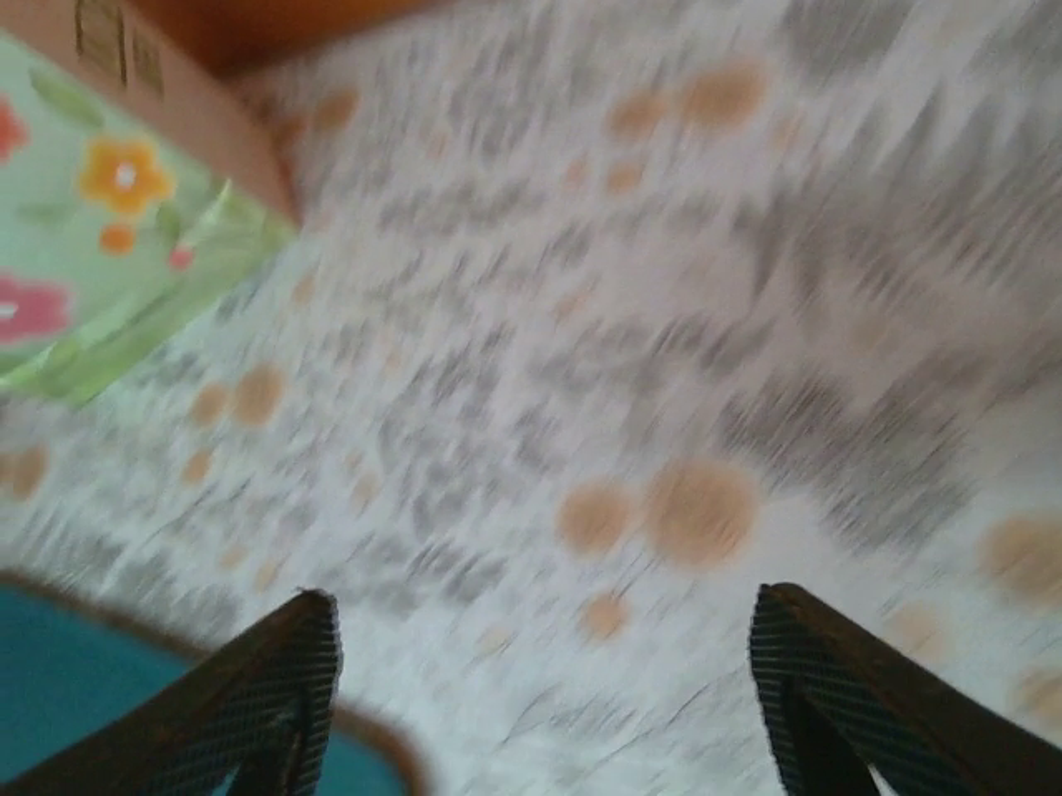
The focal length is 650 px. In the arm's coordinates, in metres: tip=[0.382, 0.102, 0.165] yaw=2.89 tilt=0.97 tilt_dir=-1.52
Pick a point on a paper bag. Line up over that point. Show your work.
Paper bag: pixel (93, 282)
Spot straight below the gripper: (726, 665)
Error right in the image ≈ -0.299 m
Error up in the image ≈ 0.201 m
Image right, in the arm's axes = (cos(yaw), sin(yaw)) = (cos(2.89), sin(2.89)) = (-0.969, 0.249)
Image up, in the arm's axes = (-sin(yaw), cos(yaw)) = (-0.249, -0.969)
Move = error right · image right + error up · image up = -0.299 · (-0.969, 0.249) + 0.201 · (-0.249, -0.969) = (0.240, -0.269) m
Goal = tip + move = (0.382, 0.102) + (0.240, -0.269) = (0.622, -0.167) m
Distance to move = √(0.240² + (-0.269)²) = 0.361 m
Lined up before moving (within 0.02 m)? 0.361 ≥ 0.02, so no
